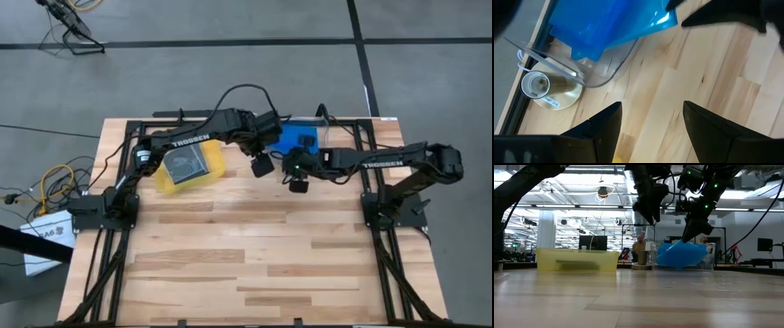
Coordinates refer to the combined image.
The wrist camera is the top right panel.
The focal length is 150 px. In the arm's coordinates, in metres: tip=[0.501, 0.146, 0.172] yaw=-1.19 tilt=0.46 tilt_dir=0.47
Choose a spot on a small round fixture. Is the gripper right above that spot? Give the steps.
Small round fixture: at (541, 86)
Where the gripper would land: (649, 102)
Error right in the image ~ -0.160 m
Error up in the image ~ 0.025 m
Image right, in the arm's axes = (cos(yaw), sin(yaw)) = (cos(-1.19), sin(-1.19)) = (0.372, -0.928)
Image up, in the arm's axes = (-sin(yaw), cos(yaw)) = (0.928, 0.372)
Move = error right * image right + error up * image up = -0.160 * (0.372, -0.928) + 0.025 * (0.928, 0.372) = (-0.036, 0.158) m
Goal = tip + move = (0.501, 0.146) + (-0.036, 0.158) = (0.465, 0.304) m
Length of the move = sqrt((-0.036)**2 + 0.158**2) = 0.162 m
Lined up (within 0.02 m)? 0.162 >= 0.02, so no
